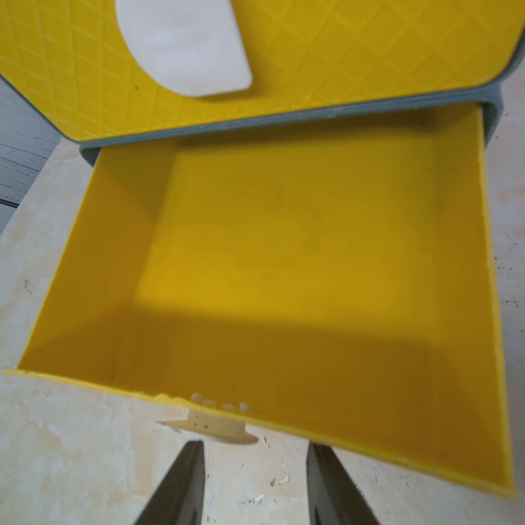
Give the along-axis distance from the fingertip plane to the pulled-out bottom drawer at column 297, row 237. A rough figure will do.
The pulled-out bottom drawer at column 297, row 237 is 8 centimetres ahead.
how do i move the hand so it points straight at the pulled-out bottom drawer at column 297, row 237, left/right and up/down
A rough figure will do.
Translate 2 centimetres right and 4 centimetres up.
